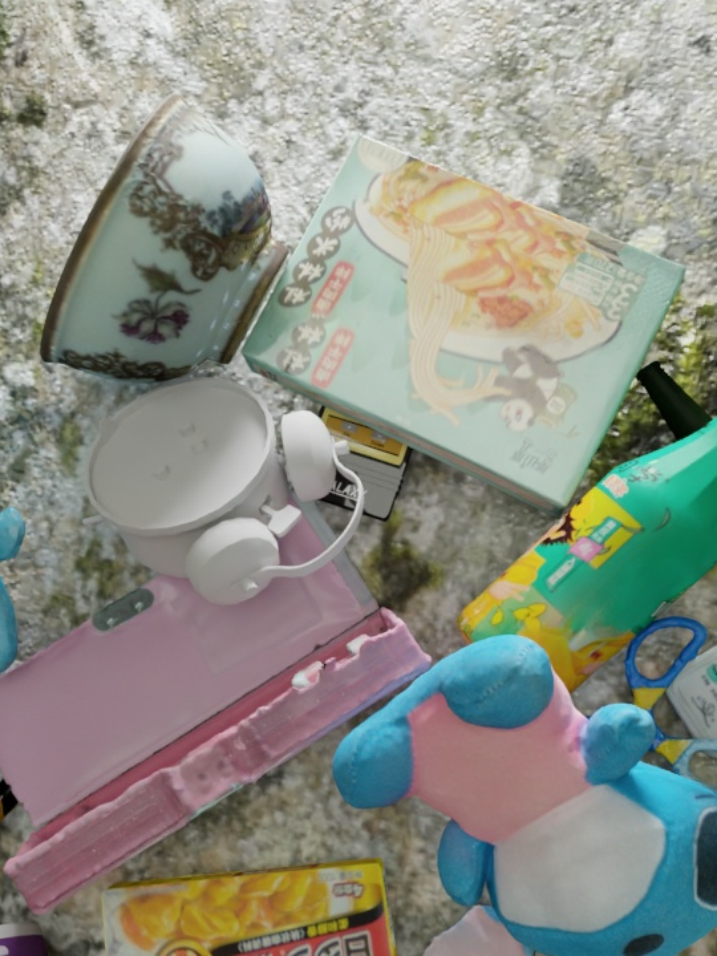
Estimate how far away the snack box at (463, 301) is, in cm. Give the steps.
Edges: (292, 248), (623, 402)
Real size ≈ 19.9 cm
Size in the image = √((623 − 292)² + (402 − 248)²) = 365 px
Focal length ≈ 1220 px
Depth = focal length × real size / size in the image = 1220 × 19.9 / 365 = 66.5 cm
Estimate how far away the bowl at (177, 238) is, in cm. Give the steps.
Edges: (187, 101), (50, 363)
Real size ≈ 16.2 cm
Size in the image = √((187 − 50)² + (363 − 101)²) = 296 px
Depth = focal length × real size / size in the image = 1220 × 16.2 / 296 = 66.8 cm
